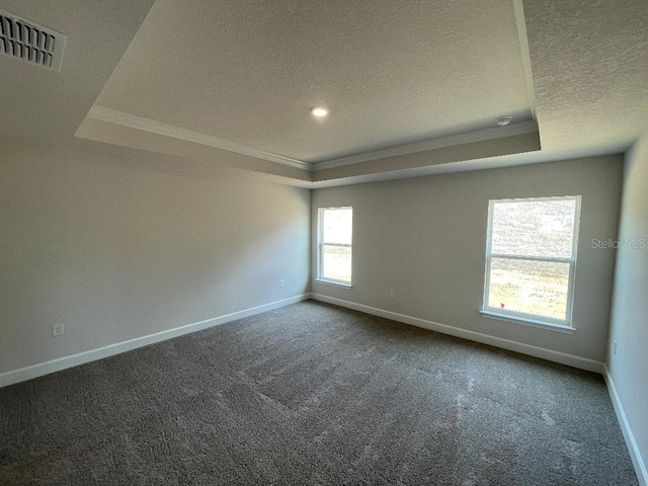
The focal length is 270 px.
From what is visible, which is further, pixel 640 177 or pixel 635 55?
pixel 640 177

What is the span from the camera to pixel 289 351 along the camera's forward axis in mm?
3234

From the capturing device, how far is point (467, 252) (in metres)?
3.64

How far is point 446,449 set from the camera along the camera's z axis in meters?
1.85

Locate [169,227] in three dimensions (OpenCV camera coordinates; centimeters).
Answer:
(-201, -20, 355)

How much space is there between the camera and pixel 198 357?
10.1 feet

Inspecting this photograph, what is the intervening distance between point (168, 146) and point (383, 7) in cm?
256

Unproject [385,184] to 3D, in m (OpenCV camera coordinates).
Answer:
(0.99, -0.94, 4.41)

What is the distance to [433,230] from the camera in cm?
392

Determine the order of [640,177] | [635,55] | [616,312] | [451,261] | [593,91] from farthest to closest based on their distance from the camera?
[451,261] → [616,312] → [640,177] → [593,91] → [635,55]

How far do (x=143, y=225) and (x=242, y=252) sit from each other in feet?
4.70

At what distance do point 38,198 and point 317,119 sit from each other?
9.21ft

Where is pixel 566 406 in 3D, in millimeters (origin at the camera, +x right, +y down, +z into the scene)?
(2056, 1386, 2305)

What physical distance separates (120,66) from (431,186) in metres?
3.60

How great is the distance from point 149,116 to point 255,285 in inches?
110

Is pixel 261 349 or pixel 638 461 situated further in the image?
pixel 261 349

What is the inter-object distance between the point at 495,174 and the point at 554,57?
2466 millimetres

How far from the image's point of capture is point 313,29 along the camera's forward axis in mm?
1449

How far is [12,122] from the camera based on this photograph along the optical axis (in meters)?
2.09

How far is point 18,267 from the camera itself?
2564 millimetres

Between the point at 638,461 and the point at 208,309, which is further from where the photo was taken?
the point at 208,309

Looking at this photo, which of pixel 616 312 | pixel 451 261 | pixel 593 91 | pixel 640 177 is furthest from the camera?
pixel 451 261

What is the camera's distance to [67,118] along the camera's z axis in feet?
6.76
